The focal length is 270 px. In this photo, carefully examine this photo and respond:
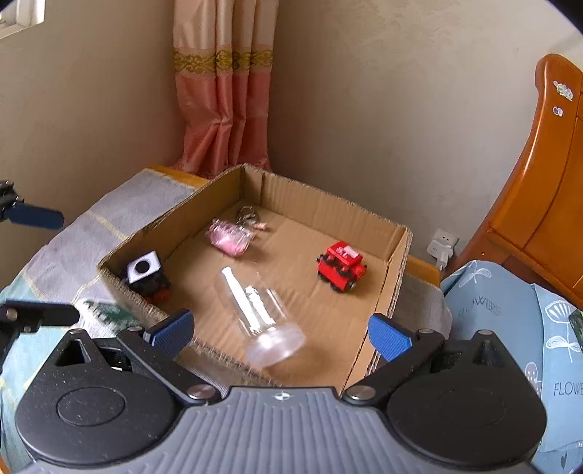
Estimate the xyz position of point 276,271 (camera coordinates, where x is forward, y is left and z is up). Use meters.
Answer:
(0.319, 0.007, -0.025)

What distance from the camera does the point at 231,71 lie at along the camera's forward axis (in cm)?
51.0

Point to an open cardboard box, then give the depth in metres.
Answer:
(395, 277), 0.260 metres

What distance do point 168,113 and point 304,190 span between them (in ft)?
1.778

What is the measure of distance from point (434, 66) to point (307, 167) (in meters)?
0.562

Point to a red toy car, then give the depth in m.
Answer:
(341, 266), 0.296 m

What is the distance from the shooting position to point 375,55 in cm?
58.9

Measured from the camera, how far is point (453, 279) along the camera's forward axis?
638 millimetres

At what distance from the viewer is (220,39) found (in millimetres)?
446

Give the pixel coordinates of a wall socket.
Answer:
(447, 237)

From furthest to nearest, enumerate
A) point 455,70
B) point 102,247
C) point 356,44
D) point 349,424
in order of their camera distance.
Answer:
point 356,44, point 455,70, point 102,247, point 349,424

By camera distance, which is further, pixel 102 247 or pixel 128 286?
pixel 102 247

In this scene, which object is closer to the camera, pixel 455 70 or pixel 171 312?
pixel 171 312

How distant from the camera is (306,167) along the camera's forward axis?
0.938m

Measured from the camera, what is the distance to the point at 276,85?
0.793m

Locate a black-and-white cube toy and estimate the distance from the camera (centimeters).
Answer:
[146,272], 23.7 centimeters

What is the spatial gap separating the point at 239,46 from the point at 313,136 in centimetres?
41.7

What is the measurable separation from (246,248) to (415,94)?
66.1 centimetres

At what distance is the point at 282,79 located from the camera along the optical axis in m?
0.768

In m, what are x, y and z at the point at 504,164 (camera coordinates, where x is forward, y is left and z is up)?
(0.561, -0.644, 0.249)

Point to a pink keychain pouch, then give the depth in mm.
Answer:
(230, 239), 315 mm

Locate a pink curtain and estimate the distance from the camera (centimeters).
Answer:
(222, 102), 57.1 centimeters

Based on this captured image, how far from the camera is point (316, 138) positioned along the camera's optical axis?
2.788ft
